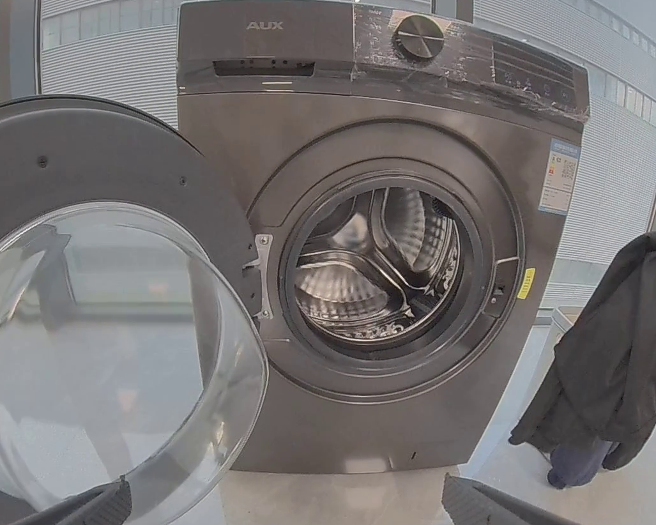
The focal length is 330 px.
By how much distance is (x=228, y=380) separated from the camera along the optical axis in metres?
0.31

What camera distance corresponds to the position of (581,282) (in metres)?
1.62

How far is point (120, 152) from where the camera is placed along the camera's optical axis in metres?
0.23

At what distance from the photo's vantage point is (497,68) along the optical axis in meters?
0.41

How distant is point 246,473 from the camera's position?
2.054 ft

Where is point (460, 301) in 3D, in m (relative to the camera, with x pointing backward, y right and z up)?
(-0.555, 0.228, -0.062)

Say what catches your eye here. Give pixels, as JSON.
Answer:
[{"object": "open door", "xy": [37, 313]}]

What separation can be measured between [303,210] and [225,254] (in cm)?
13.7

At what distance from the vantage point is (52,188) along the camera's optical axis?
0.609 feet

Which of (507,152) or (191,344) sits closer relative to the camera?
(191,344)

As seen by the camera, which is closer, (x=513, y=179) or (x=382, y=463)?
(x=513, y=179)

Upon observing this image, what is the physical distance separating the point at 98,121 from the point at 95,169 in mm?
37

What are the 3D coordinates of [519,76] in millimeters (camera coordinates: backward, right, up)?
(-411, 269, 264)

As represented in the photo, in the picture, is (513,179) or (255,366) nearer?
(255,366)

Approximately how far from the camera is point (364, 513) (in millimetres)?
567

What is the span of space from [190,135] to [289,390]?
433 millimetres

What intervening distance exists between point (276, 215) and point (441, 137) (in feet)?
0.81

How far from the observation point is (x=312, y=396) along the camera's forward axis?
21.91 inches
